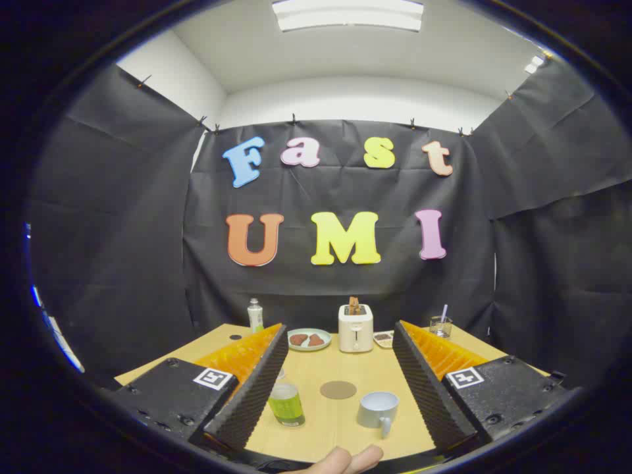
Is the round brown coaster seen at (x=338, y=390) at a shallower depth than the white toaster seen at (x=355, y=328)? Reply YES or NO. YES
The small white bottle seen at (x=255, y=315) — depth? 76.5 cm
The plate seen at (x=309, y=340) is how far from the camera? 77.9 cm
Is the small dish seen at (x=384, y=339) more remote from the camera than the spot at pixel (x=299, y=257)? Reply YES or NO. NO
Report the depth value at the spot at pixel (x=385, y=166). 110.1 cm
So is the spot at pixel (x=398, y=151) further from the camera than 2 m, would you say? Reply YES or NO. NO
